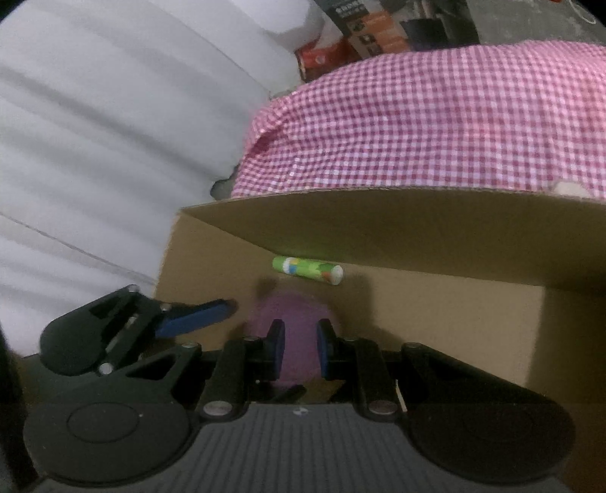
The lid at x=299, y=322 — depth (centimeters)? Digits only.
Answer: 14.4
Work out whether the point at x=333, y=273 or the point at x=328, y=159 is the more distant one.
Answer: point at x=328, y=159
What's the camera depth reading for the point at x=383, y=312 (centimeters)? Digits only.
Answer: 18.4
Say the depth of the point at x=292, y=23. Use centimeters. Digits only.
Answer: 93.5
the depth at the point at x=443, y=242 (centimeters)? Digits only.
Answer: 11.9
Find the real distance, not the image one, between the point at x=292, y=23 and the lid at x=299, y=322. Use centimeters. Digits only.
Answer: 133.8
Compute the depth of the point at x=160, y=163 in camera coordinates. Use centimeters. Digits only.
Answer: 96.1
